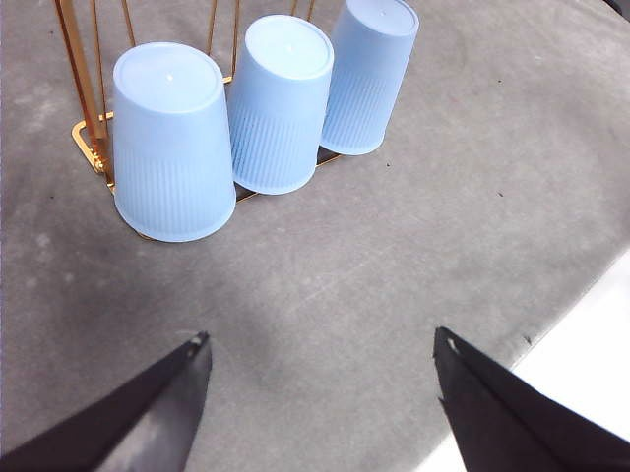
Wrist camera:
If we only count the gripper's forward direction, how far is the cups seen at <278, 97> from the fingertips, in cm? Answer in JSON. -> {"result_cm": 18.5}
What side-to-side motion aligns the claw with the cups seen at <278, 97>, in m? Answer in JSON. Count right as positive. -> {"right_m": -0.029}
